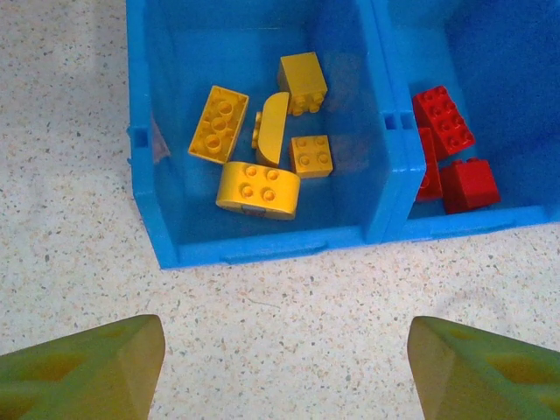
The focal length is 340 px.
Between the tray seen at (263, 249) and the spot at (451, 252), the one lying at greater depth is the spot at (451, 252).
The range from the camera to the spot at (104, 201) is 0.279 m.
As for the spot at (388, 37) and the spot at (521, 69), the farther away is the spot at (521, 69).
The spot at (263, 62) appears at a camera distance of 0.322 m.
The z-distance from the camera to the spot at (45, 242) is 0.267 m.
